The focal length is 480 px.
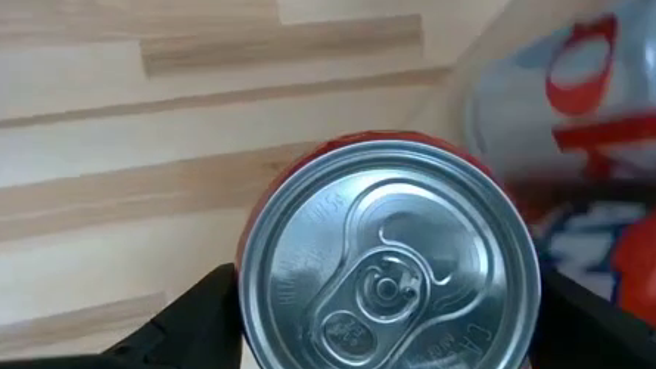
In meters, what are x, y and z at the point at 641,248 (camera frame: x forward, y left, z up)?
(0.127, -0.087, -0.018)

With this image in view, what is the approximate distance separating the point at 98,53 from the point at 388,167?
0.308 m

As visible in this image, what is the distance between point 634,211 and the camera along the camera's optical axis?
14.0cm

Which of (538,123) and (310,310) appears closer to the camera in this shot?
(310,310)

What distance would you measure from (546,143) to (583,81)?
2.8 centimetres

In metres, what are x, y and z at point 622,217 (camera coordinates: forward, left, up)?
(0.141, -0.090, -0.010)

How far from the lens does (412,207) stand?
0.090 metres

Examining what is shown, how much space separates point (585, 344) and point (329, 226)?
0.048 meters

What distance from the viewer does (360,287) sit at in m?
0.090

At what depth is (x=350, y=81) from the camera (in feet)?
1.233

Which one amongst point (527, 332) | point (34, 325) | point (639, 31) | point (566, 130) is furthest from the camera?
point (34, 325)

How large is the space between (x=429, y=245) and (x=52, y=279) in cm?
30.9

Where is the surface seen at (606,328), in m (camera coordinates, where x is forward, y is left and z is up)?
(0.072, -0.044, -0.023)

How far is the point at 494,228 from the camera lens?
0.089 m

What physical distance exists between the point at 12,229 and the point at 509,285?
331 millimetres

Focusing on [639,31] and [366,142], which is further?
[639,31]

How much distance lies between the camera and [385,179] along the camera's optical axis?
0.297 feet

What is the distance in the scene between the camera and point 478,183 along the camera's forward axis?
0.090 metres

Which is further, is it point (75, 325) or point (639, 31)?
point (75, 325)

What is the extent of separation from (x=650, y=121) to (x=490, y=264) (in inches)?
3.03

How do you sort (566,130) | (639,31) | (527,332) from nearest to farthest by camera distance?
(527,332), (639,31), (566,130)

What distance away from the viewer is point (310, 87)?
0.368 metres

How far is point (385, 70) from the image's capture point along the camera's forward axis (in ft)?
1.258
